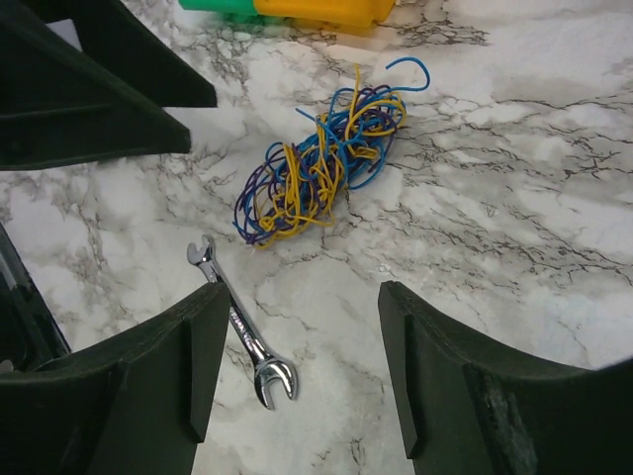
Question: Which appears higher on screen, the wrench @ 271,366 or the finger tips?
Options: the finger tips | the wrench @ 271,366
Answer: the finger tips

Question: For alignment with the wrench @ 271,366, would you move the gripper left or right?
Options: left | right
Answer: left

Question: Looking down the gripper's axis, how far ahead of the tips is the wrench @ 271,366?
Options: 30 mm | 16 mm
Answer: 16 mm

